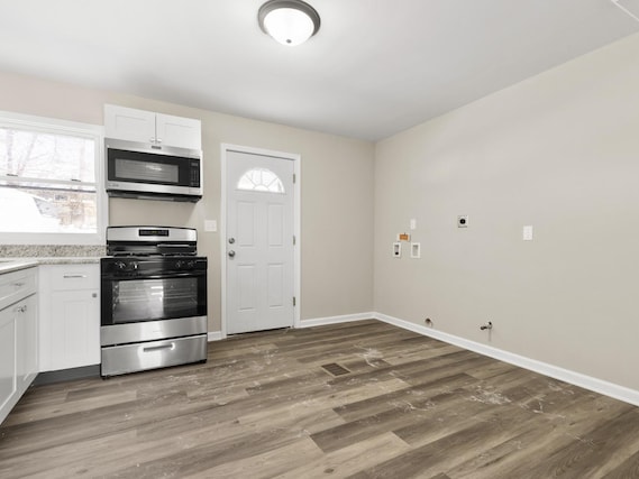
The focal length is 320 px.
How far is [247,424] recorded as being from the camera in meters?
1.96

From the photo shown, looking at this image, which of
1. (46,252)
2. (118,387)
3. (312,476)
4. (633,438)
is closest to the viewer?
(312,476)

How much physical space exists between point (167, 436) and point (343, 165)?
3.62 m

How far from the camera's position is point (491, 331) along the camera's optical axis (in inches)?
124

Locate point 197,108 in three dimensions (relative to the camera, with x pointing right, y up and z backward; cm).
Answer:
(-135, 145, -358)

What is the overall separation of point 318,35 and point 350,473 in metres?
2.69

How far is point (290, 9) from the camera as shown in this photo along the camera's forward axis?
1.97 metres

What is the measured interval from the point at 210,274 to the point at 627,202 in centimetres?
375

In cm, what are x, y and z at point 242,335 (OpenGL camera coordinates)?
(-91, -114, -380)

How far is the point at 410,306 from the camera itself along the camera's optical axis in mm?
4084

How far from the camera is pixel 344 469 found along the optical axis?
157cm

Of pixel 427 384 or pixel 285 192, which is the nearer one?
pixel 427 384

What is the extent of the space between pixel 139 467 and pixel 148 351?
50.9 inches

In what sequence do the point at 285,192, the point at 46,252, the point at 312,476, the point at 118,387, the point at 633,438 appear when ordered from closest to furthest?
the point at 312,476, the point at 633,438, the point at 118,387, the point at 46,252, the point at 285,192

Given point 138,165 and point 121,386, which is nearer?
point 121,386

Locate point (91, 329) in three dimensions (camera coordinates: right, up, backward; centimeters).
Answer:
(-181, -72, -259)

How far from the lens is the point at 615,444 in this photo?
1768mm

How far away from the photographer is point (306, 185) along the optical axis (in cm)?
423

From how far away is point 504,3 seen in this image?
6.42 ft

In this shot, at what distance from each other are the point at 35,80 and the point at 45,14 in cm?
113

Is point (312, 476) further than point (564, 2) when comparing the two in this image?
No

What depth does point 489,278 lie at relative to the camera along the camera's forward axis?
10.4 ft

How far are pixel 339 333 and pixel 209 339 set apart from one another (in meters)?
1.50
